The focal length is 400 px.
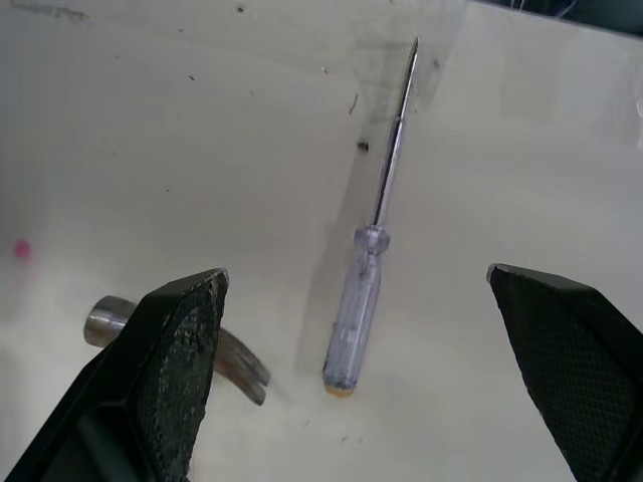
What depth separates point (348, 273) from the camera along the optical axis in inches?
5.73

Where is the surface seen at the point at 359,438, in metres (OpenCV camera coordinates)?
(0.013, 0.085, 0.169)

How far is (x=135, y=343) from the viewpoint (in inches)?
2.53

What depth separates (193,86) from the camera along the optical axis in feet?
0.427

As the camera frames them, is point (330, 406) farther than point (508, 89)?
Yes

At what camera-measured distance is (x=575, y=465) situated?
71 mm

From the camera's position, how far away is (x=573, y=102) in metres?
0.129

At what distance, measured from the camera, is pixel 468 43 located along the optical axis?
0.409 feet

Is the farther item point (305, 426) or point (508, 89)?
point (305, 426)

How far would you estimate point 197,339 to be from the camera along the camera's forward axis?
81 mm

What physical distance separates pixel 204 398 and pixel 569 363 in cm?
7.2

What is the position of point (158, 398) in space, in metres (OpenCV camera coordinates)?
(-0.028, 0.026, 0.063)

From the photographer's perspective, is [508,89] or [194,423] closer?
[194,423]

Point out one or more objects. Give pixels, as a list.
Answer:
- clear-handled screwdriver (370, 238)

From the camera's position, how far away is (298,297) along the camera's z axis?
0.496 ft

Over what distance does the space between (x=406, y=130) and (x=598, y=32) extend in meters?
0.066

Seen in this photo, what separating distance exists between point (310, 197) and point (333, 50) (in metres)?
0.048
